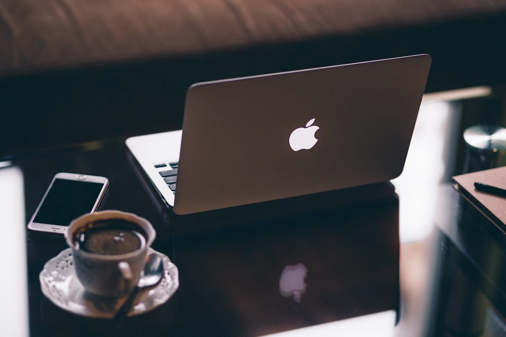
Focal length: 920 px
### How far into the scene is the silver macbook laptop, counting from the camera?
Roughly 1.020 m from the viewpoint.

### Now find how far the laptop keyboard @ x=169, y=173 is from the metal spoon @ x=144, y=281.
Just about 0.205 m.

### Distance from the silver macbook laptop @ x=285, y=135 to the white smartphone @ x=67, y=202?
roughly 0.260 m

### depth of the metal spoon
Depth: 0.947 m.

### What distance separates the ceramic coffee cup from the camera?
Somewhere near 0.905 m.

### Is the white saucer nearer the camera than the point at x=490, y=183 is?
Yes.

